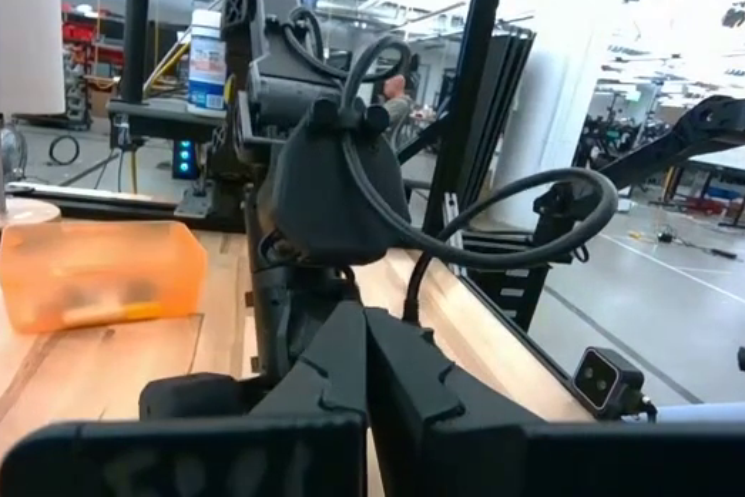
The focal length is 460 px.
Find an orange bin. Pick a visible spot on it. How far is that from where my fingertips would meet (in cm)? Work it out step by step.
Where the fingertips would meet: at (368, 326), depth ≈ 11.0 cm
Orange bin: at (89, 274), depth ≈ 42.0 cm
Ahead = object depth - fingertip depth = 42.0 - 11.0 = 31.0 cm
Right of the fingertips ≈ -22.7 cm
Down from the fingertips ≈ 0.7 cm
Total distance = sqrt(ahead^2 + right^2 + down^2) = sqrt(31.0^2 + (-22.7)^2 + 0.7^2) = 38.4 cm
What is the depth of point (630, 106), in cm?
409.6
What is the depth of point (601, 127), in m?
4.02
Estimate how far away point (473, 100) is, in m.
0.74
